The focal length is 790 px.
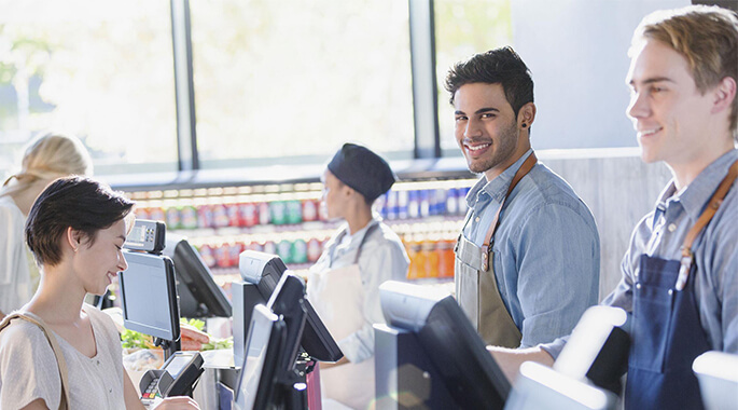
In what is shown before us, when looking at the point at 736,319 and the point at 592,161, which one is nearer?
the point at 736,319

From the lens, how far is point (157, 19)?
688 cm

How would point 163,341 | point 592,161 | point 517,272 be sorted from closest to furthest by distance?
point 517,272 < point 163,341 < point 592,161

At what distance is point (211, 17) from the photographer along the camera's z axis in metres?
6.88

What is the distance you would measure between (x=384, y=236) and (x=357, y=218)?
7.7 inches

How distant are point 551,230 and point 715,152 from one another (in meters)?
0.59

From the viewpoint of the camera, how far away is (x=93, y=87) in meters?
6.85

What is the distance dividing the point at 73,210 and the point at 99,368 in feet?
1.43

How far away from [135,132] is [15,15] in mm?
1399

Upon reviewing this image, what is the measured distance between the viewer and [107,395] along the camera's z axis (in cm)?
215

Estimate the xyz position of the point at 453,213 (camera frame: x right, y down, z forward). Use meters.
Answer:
(0.68, 0.06, 6.35)

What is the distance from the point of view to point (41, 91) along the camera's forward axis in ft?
22.4

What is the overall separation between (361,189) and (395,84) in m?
3.49

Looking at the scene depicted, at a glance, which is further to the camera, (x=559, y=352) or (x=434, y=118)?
(x=434, y=118)

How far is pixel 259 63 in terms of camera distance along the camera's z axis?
6977 millimetres

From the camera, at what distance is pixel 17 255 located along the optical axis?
3746 millimetres

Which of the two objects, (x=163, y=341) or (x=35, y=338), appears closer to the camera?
(x=35, y=338)

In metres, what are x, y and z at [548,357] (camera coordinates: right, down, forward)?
(0.41, 0.35, 1.81)

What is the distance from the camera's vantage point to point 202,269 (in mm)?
3135

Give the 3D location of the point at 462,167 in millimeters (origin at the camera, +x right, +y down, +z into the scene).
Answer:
(768, -305, 6473)

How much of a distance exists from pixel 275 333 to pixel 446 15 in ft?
20.1

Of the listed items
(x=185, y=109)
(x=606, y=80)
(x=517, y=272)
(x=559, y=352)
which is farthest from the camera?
(x=185, y=109)

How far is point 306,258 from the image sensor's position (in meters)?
6.18
